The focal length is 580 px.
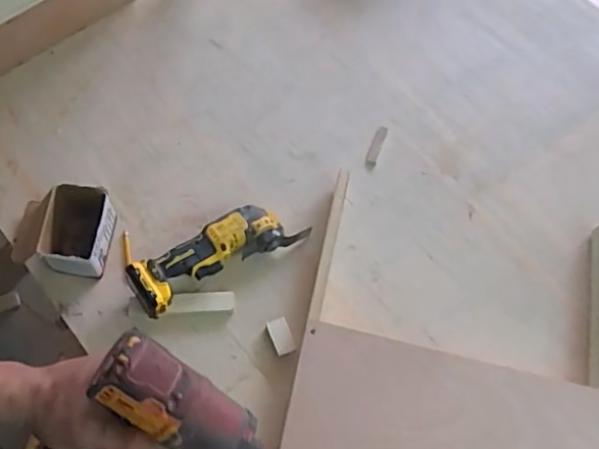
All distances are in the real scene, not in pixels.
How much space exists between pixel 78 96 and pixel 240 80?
0.318 meters

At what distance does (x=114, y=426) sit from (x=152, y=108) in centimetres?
82.8

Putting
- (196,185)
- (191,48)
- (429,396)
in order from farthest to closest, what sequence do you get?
(191,48)
(196,185)
(429,396)

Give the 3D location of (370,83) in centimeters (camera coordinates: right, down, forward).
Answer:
(13.0, -26.8, 116.2)

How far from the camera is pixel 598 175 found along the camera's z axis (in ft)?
3.618

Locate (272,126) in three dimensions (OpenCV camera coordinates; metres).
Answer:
(-0.054, -0.185, 1.119)

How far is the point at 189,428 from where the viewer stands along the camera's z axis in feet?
1.221

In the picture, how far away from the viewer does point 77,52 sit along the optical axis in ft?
3.715

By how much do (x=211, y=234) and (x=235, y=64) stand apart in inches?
15.49

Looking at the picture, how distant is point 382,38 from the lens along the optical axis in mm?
1220

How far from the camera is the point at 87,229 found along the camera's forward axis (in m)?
0.965

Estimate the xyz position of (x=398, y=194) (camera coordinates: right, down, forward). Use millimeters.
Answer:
(171, -52, 1079)

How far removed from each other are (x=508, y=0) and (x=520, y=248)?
535 millimetres

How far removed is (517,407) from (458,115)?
0.544m

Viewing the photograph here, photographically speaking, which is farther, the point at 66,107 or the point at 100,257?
the point at 66,107

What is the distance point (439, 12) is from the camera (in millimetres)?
1259

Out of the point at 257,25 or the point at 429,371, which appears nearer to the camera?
the point at 429,371

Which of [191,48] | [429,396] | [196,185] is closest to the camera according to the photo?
[429,396]

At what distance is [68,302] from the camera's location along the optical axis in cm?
91.2

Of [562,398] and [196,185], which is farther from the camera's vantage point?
[196,185]

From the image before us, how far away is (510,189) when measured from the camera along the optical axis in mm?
1099

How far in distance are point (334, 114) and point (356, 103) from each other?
0.048m

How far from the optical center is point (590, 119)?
1.148 meters
